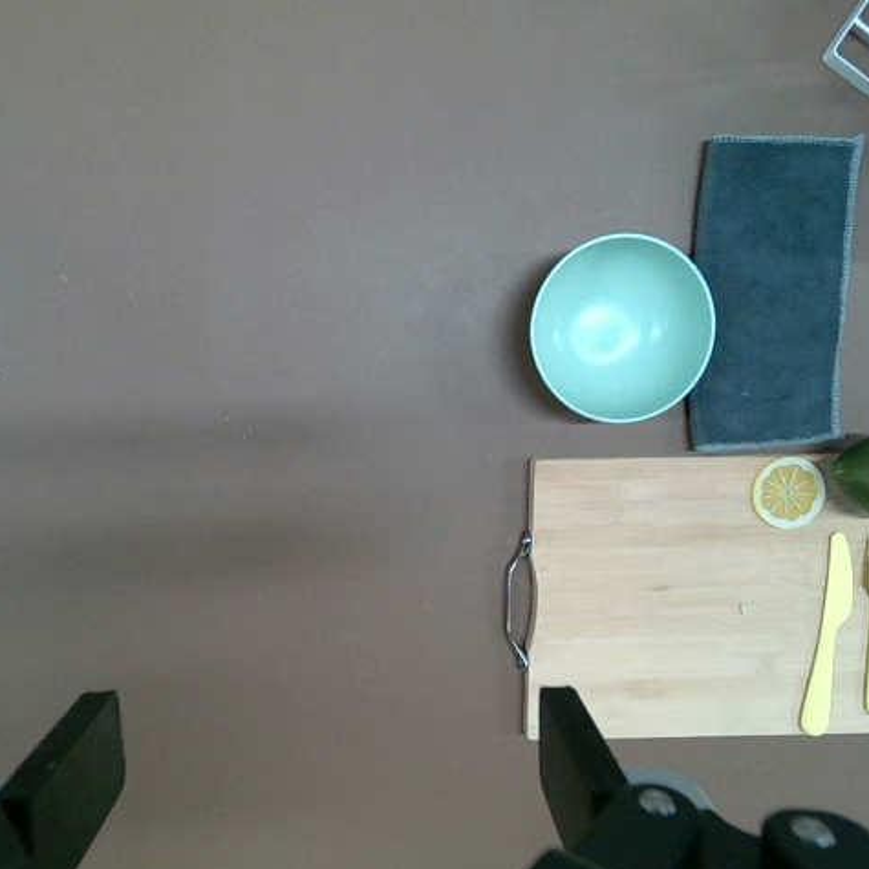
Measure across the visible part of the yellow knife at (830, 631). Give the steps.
True size ~ 16.7 cm
Endpoints: (813, 735), (846, 540)
Apparent size = sqrt((846 - 813)**2 + (735 - 540)**2) = 198 px
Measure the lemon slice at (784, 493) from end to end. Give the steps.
True size ~ 5.9 cm
Endpoints: (752, 493), (826, 493)
Apparent size = 826 - 752 = 74 px
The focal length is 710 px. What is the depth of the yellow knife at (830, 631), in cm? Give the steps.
Depth = focal length * true size / apparent size = 710 * 16.7 / 198 = 59.9 cm
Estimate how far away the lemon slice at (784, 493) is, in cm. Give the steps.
Depth = focal length * true size / apparent size = 710 * 5.9 / 74 = 56.6 cm
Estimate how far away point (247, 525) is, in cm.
56.7
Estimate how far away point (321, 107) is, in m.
0.526
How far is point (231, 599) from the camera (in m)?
0.575
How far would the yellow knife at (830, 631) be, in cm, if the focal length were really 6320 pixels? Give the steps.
Depth = focal length * true size / apparent size = 6320 * 16.7 / 198 = 533.1 cm
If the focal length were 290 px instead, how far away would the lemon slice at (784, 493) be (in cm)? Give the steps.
Depth = focal length * true size / apparent size = 290 * 5.9 / 74 = 23.1 cm
